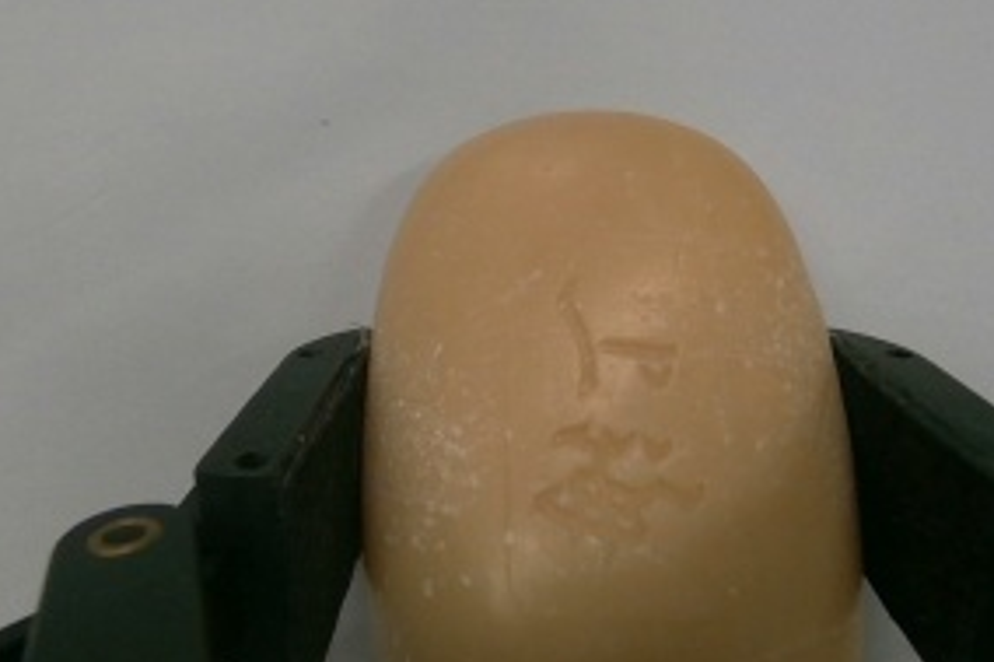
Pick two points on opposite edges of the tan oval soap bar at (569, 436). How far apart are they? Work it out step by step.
True span ≈ 5.0 cm
Endpoints: (369, 436), (845, 436)
Span in pixels = 845 − 369 = 476 px
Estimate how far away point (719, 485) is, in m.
0.071
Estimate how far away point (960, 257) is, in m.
0.115
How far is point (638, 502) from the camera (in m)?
0.069
